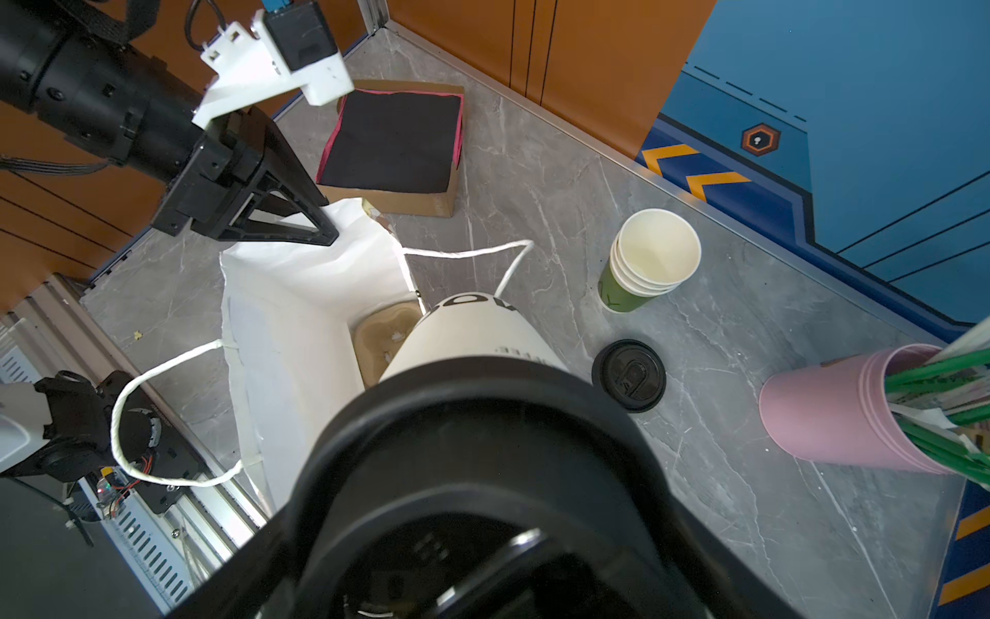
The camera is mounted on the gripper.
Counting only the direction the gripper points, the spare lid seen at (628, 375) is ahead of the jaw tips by 29.8 centimeters.
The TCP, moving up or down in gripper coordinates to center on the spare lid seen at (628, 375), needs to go 19.0 centimeters down.
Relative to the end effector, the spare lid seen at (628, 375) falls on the right.
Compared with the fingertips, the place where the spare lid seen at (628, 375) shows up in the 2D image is higher.
